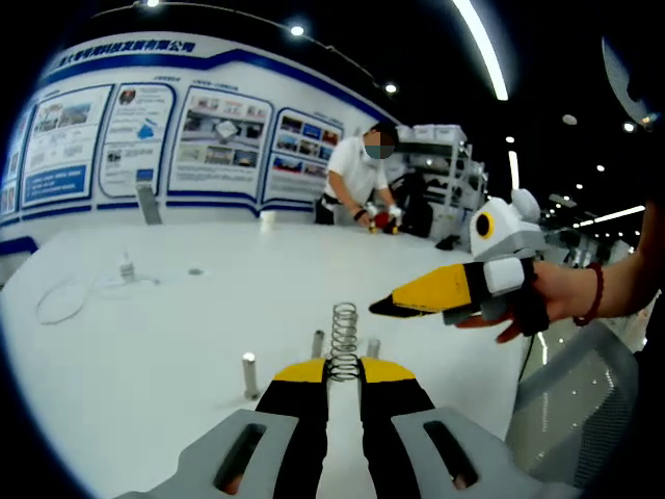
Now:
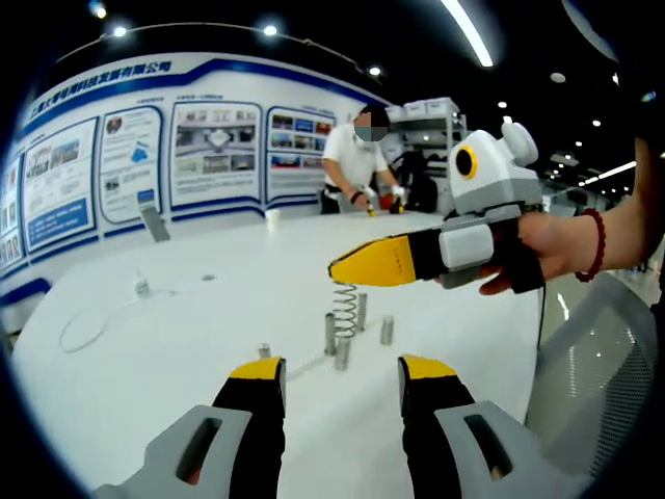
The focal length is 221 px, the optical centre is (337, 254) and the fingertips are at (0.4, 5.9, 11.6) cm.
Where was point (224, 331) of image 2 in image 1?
[208, 332]
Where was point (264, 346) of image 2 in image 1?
[249, 357]
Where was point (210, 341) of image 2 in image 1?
[192, 340]
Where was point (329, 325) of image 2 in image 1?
[317, 343]
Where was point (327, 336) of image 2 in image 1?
[314, 352]
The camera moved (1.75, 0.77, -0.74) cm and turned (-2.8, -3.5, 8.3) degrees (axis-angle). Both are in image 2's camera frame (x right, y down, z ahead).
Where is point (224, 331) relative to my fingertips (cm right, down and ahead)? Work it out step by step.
Same point in image 1: (208, 332)
Lens distortion: too large to triangulate
Estimated depth ≈ 28.5 cm
Right of the camera ≈ -16.8 cm
Down from the camera ≈ 11.4 cm
Offset = (right, down, depth) - fingertips = (-16.8, 11.4, 28.5) - (0.4, 5.9, 11.6) = (-17.2, 5.5, 16.9) cm
Between the fingers? no
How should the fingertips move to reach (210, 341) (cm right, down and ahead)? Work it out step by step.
Same point in image 1: (192, 340)
Lens distortion: too large to triangulate
Estimated depth ≈ 25.8 cm
Right of the camera ≈ -18.0 cm
Down from the camera ≈ 12.3 cm
Offset = (right, down, depth) - fingertips = (-18.0, 12.3, 25.8) - (0.4, 5.9, 11.6) = (-18.4, 6.4, 14.2) cm
Between the fingers? no
